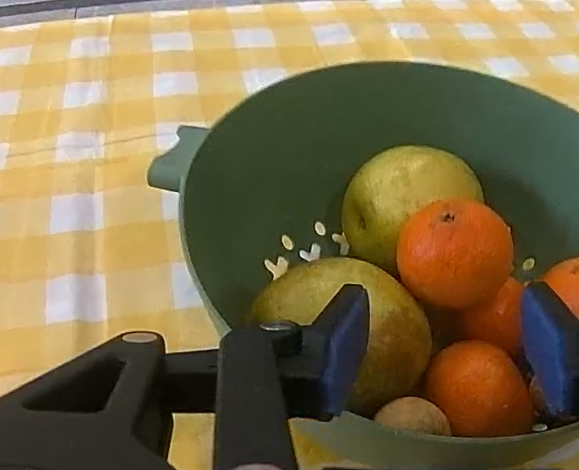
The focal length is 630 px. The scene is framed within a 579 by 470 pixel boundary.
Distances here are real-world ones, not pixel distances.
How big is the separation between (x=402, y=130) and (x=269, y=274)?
0.308ft

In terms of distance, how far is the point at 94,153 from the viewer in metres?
0.35

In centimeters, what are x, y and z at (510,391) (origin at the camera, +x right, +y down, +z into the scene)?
(7.6, 5.8, 21.1)

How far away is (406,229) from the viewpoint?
0.778 ft

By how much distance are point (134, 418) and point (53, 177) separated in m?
0.28

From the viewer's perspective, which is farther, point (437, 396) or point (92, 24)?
point (92, 24)

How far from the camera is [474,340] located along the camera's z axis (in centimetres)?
23.4

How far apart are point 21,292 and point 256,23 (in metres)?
0.28

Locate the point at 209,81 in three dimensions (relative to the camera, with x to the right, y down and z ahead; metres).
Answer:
(-0.055, -0.099, 0.409)

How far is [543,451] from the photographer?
16.7 cm

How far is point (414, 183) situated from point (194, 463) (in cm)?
14.6

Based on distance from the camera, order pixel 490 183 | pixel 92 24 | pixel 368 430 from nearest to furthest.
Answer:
1. pixel 368 430
2. pixel 490 183
3. pixel 92 24

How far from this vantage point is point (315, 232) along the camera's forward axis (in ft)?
1.03

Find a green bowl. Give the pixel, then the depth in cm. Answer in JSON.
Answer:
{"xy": [552, 159], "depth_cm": 28.2}

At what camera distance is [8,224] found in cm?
31.1

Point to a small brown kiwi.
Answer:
(412, 417)

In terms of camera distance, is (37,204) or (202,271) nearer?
(202,271)

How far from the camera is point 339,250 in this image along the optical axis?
32.0cm

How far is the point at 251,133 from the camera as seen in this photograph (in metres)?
0.26
